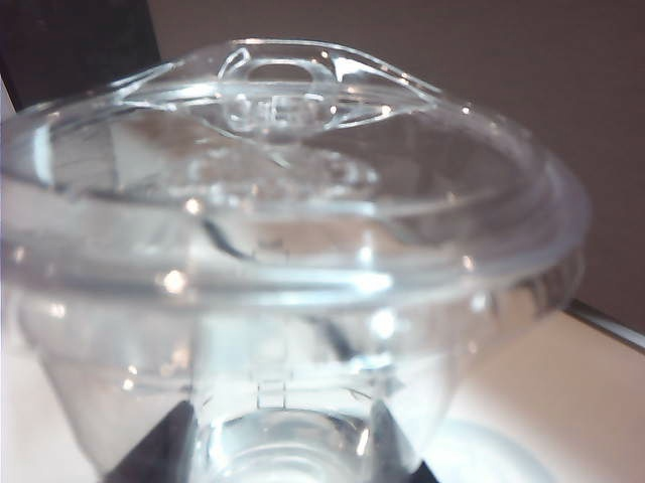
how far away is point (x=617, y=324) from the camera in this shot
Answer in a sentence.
From the viewpoint of this photo, point (x=617, y=324) is 30.1 centimeters away.

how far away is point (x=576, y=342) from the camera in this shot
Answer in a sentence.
From the viewpoint of this photo, point (x=576, y=342) is 29.1 centimeters away.

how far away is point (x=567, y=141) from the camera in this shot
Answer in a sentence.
From the viewpoint of this photo, point (x=567, y=141) is 26.0 centimeters away.

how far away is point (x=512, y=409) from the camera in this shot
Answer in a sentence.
From the viewpoint of this photo, point (x=512, y=409) is 25.2 centimeters away.

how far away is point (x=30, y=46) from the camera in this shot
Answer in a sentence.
From the viewpoint of this photo, point (x=30, y=46) is 228.7 centimeters away.

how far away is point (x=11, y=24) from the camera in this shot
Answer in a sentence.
From the viewpoint of this photo, point (x=11, y=24) is 222.7 centimeters away.

